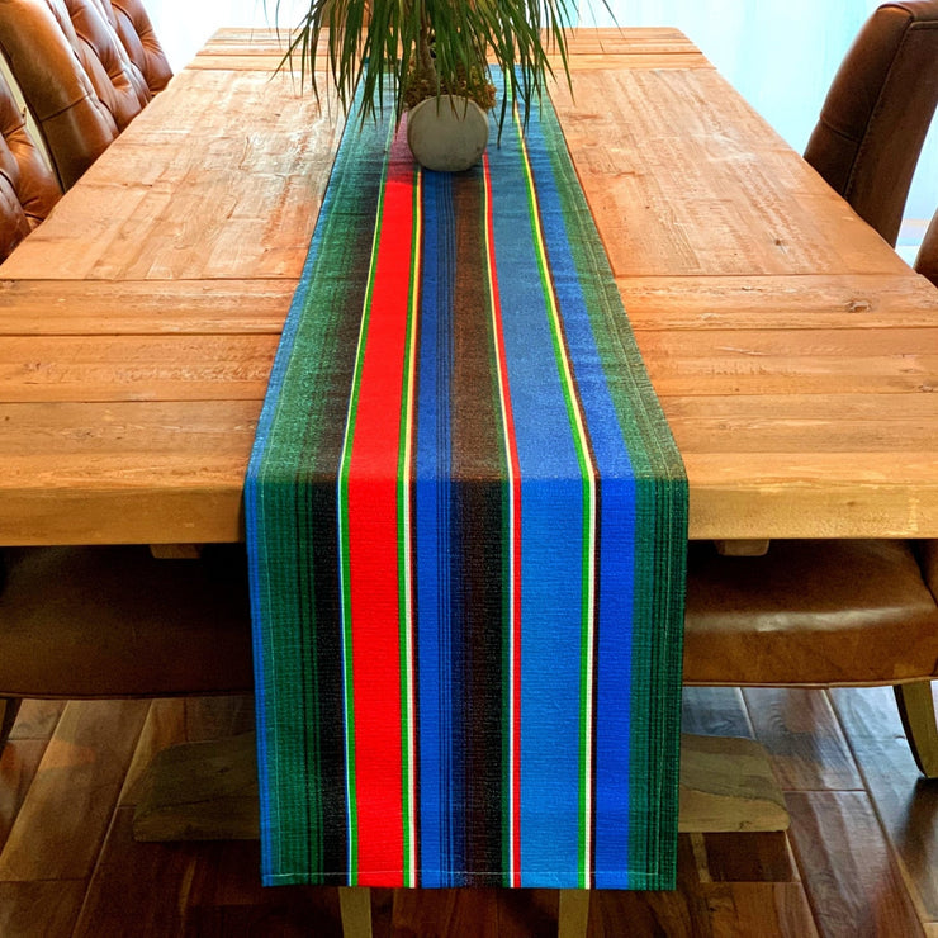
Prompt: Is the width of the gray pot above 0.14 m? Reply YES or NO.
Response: NO

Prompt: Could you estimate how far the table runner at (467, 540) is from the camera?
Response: about 1.91 m

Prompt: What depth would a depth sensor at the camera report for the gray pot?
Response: about 2.64 m

